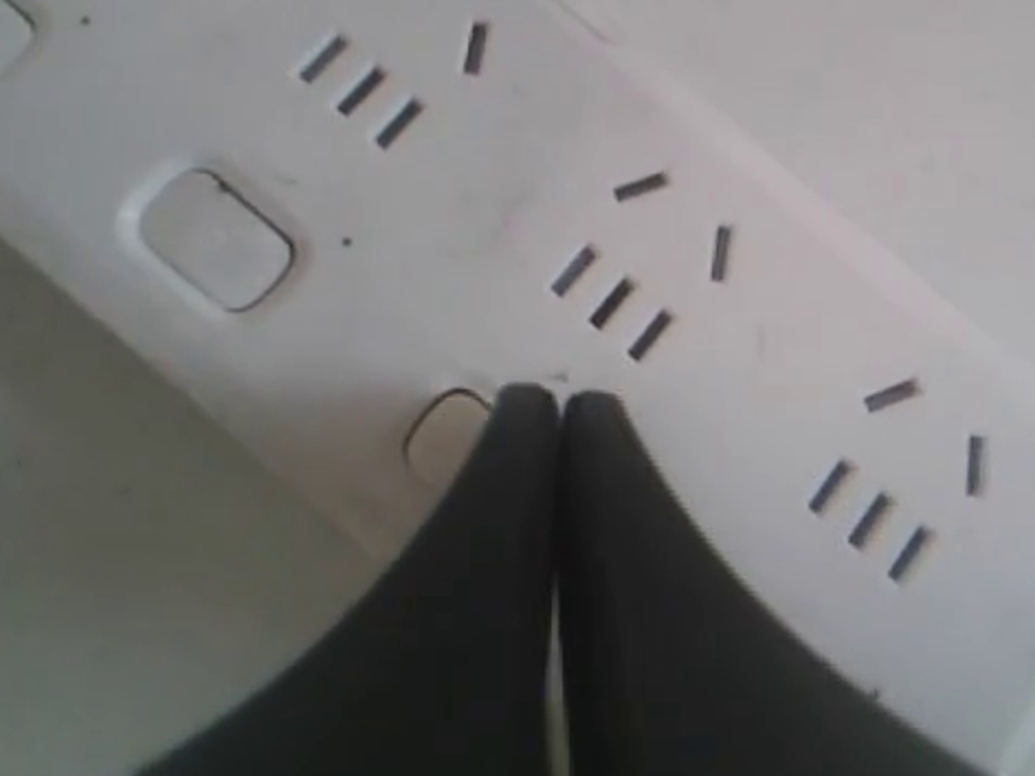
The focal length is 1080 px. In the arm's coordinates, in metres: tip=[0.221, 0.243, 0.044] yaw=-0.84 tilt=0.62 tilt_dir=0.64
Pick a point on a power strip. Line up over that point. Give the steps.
Power strip: pixel (530, 192)
Going straight down, the gripper lands at: (550, 523)
Error right in the image ≈ -0.006 m
Error up in the image ≈ 0.039 m
Image right, in the arm's axes = (cos(yaw), sin(yaw)) = (cos(-0.84), sin(-0.84)) = (0.667, -0.745)
Image up, in the arm's axes = (-sin(yaw), cos(yaw)) = (0.745, 0.667)
Move = error right × image right + error up × image up = -0.006 × (0.667, -0.745) + 0.039 × (0.745, 0.667) = (0.025, 0.030) m
New position = tip + move = (0.221, 0.243) + (0.025, 0.030) = (0.246, 0.273) m
Distance to move = √(0.025² + 0.030²) = 0.039 m
Lined up before moving (within 0.02 m)? 0.039 ≥ 0.02, so no
